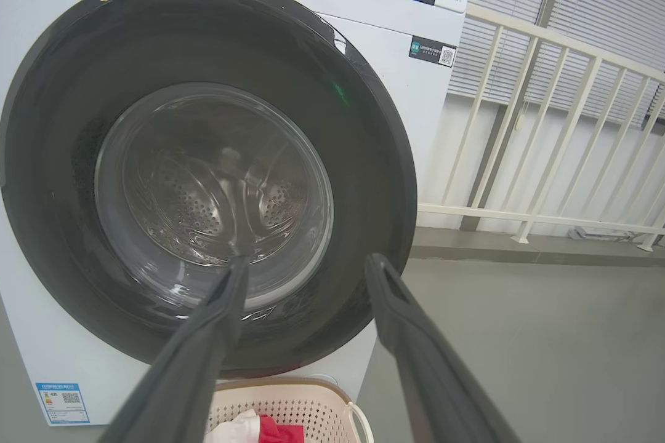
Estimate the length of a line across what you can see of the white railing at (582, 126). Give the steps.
Actual size ≈ 86.9 cm
Endpoints: (558, 224), (601, 49)
Apparent size = √((601 − 558)² + (224 − 49)²) = 180 px
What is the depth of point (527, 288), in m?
1.27
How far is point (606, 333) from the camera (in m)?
1.03
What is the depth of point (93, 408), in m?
0.51
